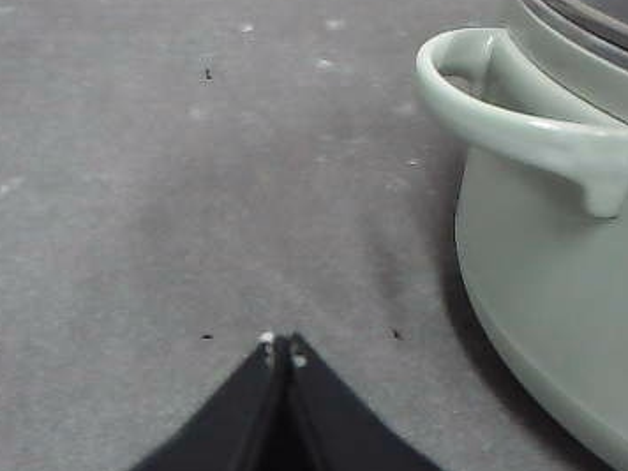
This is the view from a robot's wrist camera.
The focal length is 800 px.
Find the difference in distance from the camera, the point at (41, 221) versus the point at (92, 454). approx. 11.1 cm
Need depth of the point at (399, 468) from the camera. approx. 8.9 cm
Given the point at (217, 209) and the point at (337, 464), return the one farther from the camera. the point at (217, 209)
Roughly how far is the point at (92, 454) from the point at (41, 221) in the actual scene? approx. 14.8 cm
